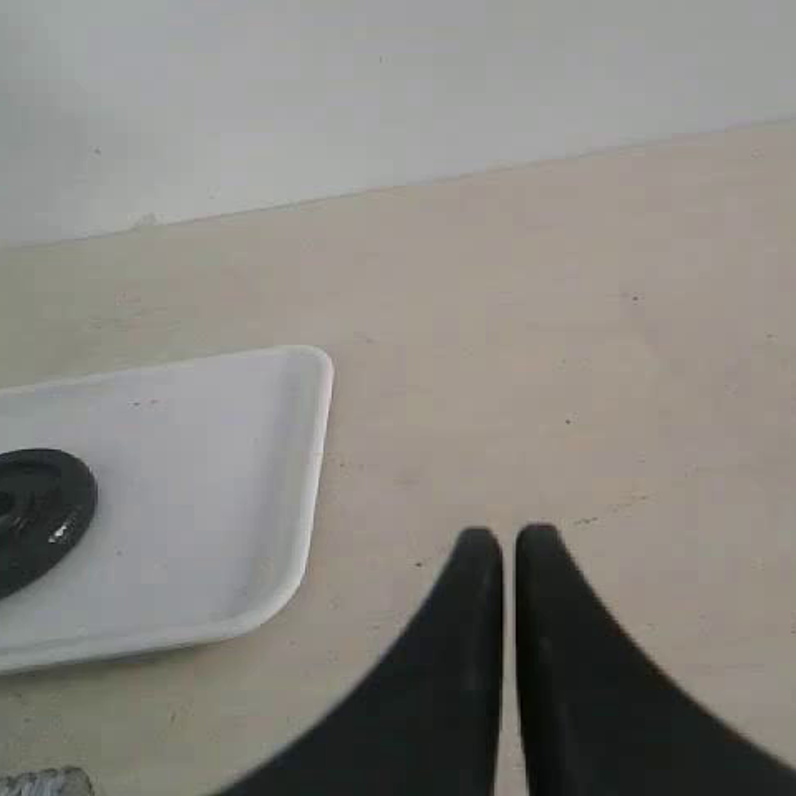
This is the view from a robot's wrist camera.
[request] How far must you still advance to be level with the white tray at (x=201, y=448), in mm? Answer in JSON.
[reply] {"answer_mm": 278}
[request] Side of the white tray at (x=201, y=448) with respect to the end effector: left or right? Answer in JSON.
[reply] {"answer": "left"}
